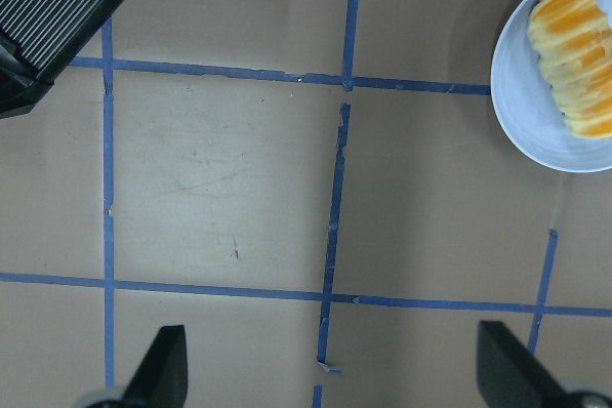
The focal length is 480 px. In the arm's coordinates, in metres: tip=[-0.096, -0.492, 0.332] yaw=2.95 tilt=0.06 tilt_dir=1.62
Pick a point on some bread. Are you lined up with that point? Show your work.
Bread: pixel (578, 58)
Going straight down, the gripper lands at: (300, 162)
Error right in the picture ≈ 0.254 m
Error up in the picture ≈ 0.098 m
Picture right, in the arm's axes = (cos(yaw), sin(yaw)) = (cos(2.95), sin(2.95)) = (-0.982, 0.190)
Picture up, in the arm's axes = (-sin(yaw), cos(yaw)) = (-0.190, -0.982)
Move = error right · picture right + error up · picture up = 0.254 · (-0.982, 0.190) + 0.098 · (-0.190, -0.982) = (-0.268, -0.048) m
Target = tip + move = (-0.096, -0.492) + (-0.268, -0.048) = (-0.364, -0.540) m
Distance to move = √((-0.268)² + (-0.048)²) = 0.272 m
Lined up (within 0.02 m)? 0.272 ≥ 0.02, so no
